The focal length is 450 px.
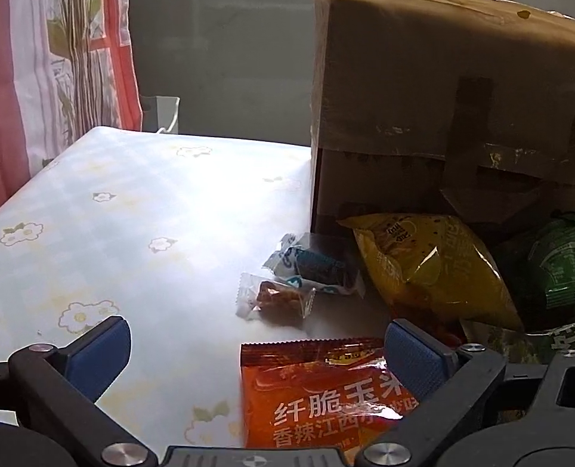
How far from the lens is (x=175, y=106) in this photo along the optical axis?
1.168 metres

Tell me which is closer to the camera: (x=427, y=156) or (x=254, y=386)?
(x=254, y=386)

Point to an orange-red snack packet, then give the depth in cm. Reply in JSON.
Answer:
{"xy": [318, 388], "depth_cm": 24.0}

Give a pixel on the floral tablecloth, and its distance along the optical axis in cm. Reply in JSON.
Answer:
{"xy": [121, 233], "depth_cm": 39.1}

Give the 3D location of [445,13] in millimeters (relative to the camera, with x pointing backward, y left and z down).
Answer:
(-267, -111, -149)

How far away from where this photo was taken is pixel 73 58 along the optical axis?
586 mm

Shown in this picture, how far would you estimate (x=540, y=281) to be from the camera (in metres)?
0.260

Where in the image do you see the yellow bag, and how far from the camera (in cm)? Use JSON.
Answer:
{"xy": [432, 275], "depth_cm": 25.6}

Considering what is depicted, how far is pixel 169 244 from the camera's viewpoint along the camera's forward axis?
1.261ft

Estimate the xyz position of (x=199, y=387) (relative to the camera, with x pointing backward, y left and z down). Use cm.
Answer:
(-26.3, 5.3, 9.6)

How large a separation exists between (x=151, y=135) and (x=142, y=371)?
1.341 feet

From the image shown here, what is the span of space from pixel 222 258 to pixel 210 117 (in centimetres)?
130.0

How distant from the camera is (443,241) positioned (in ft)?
0.911

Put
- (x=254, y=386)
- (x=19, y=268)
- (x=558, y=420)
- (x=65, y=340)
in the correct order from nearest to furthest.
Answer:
(x=558, y=420), (x=254, y=386), (x=65, y=340), (x=19, y=268)

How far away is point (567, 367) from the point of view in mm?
84

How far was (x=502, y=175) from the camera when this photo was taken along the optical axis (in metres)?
0.323

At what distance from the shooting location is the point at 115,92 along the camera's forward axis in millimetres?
738

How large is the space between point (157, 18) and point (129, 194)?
1.157m

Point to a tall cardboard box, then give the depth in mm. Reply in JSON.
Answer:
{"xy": [473, 102], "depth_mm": 300}

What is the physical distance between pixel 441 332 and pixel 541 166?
0.165m

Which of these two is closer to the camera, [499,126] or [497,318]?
[497,318]
